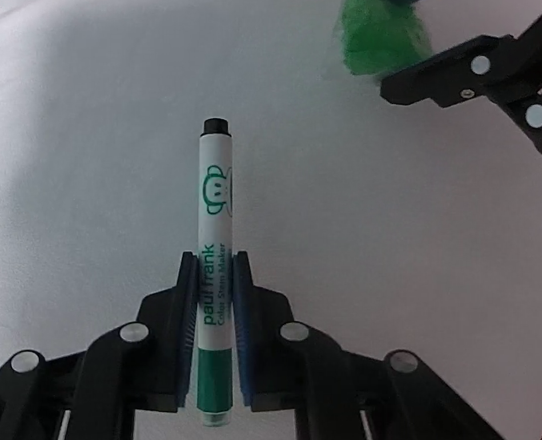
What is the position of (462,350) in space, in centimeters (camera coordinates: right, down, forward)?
(10.6, 7.2, 16.1)

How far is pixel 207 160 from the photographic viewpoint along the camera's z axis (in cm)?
12.0

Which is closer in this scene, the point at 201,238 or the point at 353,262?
the point at 201,238

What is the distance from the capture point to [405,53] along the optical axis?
0.458 ft

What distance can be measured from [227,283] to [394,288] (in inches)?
3.46

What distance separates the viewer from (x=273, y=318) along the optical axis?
0.298ft

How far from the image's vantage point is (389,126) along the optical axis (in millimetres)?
170

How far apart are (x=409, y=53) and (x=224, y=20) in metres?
0.100

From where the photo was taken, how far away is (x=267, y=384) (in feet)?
0.236

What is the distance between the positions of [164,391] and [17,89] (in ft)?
0.597

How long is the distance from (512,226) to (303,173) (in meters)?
0.134

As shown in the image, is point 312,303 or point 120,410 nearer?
point 120,410

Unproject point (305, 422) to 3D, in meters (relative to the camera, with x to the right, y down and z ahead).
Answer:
(0.008, 0.039, 0.060)

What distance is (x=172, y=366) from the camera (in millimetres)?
72

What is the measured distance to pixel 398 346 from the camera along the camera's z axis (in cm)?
15.7

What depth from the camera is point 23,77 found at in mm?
150

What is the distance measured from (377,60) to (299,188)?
0.228 ft

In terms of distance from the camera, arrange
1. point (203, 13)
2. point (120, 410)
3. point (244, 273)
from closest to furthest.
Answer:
point (120, 410)
point (244, 273)
point (203, 13)

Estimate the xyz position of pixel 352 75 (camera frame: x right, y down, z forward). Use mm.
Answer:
(45, -75, 172)

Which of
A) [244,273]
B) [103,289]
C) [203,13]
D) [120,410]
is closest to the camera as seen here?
[120,410]

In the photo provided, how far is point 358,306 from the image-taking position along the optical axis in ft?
0.516

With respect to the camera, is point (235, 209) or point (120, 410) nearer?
point (120, 410)

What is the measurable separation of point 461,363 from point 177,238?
164mm
